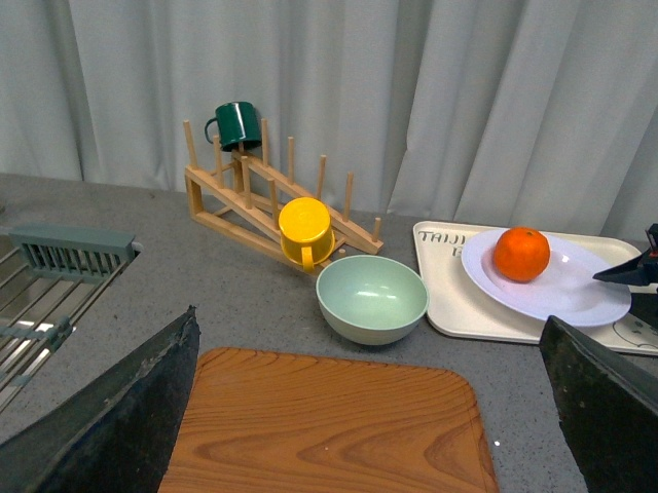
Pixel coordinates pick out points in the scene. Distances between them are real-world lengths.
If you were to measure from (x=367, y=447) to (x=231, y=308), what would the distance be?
249mm

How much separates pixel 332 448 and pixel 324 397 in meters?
0.06

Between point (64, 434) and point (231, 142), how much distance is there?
661 mm

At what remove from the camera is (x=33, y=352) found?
0.49 metres

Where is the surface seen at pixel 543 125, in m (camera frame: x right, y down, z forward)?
(0.350, -0.207, 0.662)

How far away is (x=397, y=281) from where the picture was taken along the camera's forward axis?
54.0cm

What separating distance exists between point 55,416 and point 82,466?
1.1cm

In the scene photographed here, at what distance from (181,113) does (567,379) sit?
75.0 centimetres

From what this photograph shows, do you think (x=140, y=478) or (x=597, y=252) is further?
(x=597, y=252)

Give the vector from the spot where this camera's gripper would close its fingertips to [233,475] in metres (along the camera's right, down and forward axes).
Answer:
(-0.090, 0.170, 0.243)

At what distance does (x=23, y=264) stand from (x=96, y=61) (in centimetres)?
35.3

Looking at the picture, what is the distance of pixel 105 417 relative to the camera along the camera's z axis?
65 millimetres

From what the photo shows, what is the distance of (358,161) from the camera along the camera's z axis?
72.2 centimetres

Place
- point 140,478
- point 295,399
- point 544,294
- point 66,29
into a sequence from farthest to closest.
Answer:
point 66,29 > point 544,294 > point 295,399 > point 140,478

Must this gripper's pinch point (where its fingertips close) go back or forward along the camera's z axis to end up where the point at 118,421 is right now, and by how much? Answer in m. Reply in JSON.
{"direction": "back", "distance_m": 0.035}

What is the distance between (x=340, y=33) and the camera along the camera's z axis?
2.037 feet

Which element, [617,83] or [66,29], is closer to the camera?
[617,83]

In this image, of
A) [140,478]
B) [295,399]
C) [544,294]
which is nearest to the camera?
[140,478]

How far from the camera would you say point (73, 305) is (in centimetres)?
58.6

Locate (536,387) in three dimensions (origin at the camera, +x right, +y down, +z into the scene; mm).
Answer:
(230, 149, 452)

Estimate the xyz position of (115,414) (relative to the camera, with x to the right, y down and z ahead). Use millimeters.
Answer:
(-35, 26, 67)

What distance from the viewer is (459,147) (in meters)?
0.70

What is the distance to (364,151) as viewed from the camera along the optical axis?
709 mm

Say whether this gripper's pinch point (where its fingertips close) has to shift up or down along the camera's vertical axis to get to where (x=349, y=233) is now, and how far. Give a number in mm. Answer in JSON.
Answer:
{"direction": "up", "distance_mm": 50}

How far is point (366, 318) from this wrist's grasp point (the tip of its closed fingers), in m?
0.43

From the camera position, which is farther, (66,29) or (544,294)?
(66,29)

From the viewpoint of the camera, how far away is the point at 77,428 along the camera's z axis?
0.06 m
